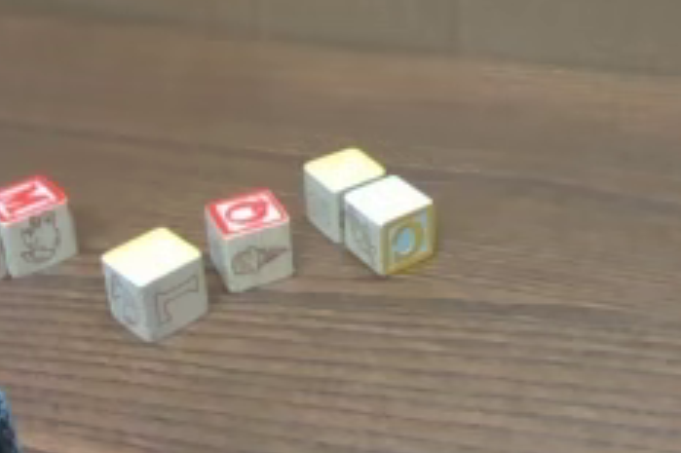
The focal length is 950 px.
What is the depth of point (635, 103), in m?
0.593
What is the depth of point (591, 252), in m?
0.447
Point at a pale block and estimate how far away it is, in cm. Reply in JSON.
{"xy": [150, 264], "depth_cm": 38.5}
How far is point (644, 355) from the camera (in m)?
0.383
